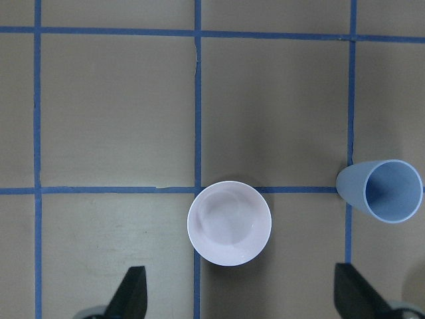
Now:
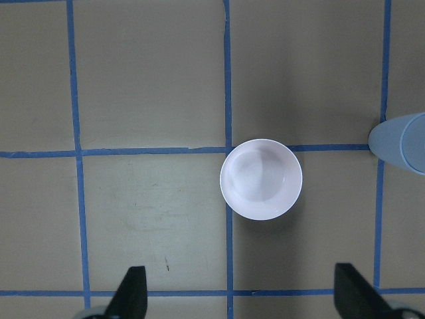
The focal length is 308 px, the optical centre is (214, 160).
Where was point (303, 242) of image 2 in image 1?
[273, 287]
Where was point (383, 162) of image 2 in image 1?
[350, 205]
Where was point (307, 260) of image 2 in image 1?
[276, 306]
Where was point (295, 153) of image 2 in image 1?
[264, 195]
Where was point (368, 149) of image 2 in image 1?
[335, 192]
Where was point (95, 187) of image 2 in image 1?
[54, 227]
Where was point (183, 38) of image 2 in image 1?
[154, 77]
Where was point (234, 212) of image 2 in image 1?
[201, 257]
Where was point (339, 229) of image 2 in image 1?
[309, 273]
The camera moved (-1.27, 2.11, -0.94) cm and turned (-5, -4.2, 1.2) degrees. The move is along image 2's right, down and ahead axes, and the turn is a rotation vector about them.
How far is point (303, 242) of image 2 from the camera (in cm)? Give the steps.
Same point in image 1: (273, 287)
Lens distortion: small
Corrected for the turn = (273, 287) rotated by (5, 4.2, -1.2) degrees = (297, 257)
Parallax in y = 257 - 242 = 15 px
Pixels from centre = 257 - 160 = 97 px
Depth = (focal length * move down - pixels from centre * move ahead) / parallax = (308 * 2.11 - 97 * (-0.94)) / 15 = (649.88 - (-91.18)) / 15 = 741.06 / 15 = 49.4 cm
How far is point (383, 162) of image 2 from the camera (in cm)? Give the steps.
Same point in image 1: (350, 205)
Lens distortion: small
Corrected for the turn = (350, 205) rotated by (5, 4.2, -1.2) degrees = (377, 176)
Parallax in y = 176 - 162 = 14 px
Pixels from centre = 176 - 160 = 16 px
Depth = (focal length * move down - pixels from centre * move ahead) / parallax = (308 * 2.11 - 16 * (-0.94)) / 14 = (649.88 - (-15.04)) / 14 = 664.92 / 14 = 47.5 cm
